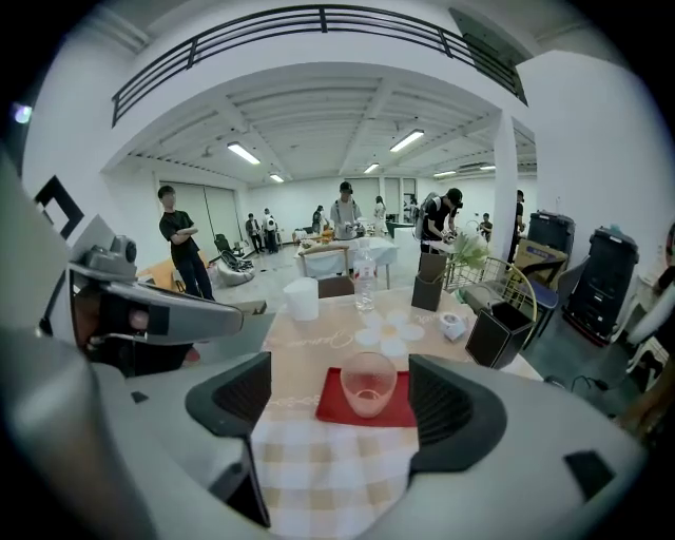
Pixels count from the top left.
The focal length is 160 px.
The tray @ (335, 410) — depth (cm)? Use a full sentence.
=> Measured from the camera, the tray @ (335, 410) is 21.9 cm away.
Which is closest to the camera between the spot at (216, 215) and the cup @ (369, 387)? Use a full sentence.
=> Between the spot at (216, 215) and the cup @ (369, 387), the one closer to the camera is the cup @ (369, 387).
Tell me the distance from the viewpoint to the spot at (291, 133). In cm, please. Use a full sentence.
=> Looking through the camera, the spot at (291, 133) is about 223.5 cm away.
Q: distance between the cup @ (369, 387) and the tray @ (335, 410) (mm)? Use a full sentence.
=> The distance separating the cup @ (369, 387) and the tray @ (335, 410) is roughly 71 mm.
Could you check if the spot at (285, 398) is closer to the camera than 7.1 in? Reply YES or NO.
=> NO
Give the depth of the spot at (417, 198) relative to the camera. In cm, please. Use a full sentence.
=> The estimated depth of the spot at (417, 198) from the camera is 477.0 cm.
